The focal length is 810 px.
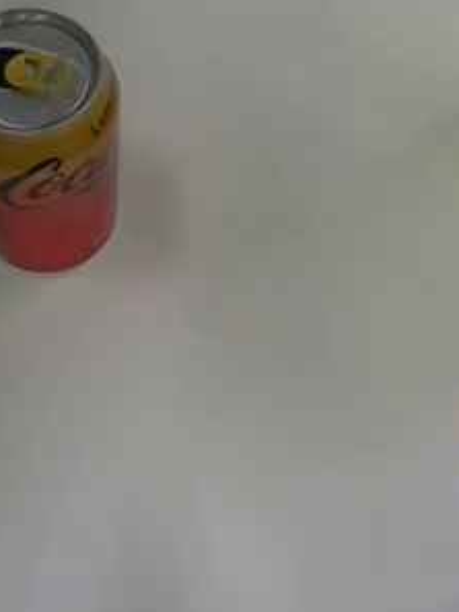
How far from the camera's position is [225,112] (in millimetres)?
420

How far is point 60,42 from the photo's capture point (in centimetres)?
27.7

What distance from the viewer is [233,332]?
379 mm

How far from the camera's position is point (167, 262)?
1.267ft

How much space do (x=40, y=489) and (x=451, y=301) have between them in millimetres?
208

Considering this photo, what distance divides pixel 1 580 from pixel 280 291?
0.172 metres

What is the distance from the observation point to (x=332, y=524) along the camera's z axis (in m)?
0.357

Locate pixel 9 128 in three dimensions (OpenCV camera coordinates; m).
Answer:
(-0.074, -0.059, 0.264)

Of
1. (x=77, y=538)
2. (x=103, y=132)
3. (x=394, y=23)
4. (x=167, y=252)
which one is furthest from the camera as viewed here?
(x=394, y=23)

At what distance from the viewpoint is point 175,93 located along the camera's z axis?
0.419 m

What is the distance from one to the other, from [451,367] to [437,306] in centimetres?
3.0

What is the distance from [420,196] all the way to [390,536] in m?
0.166

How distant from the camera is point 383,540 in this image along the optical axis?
0.358 m

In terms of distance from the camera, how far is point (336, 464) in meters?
0.366

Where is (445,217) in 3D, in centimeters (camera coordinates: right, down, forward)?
(10.9, -4.6, 41.6)

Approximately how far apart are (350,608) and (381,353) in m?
0.109

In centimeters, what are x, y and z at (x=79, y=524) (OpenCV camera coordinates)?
(-6.1, 8.7, 34.0)

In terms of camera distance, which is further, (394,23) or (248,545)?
(394,23)

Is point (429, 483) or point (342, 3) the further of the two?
point (342, 3)

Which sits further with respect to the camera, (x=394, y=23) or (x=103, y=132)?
(x=394, y=23)

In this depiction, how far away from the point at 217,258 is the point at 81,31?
14.2 cm

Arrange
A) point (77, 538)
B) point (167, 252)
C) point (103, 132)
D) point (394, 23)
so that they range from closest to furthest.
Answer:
point (103, 132) < point (77, 538) < point (167, 252) < point (394, 23)

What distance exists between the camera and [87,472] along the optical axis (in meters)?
0.347
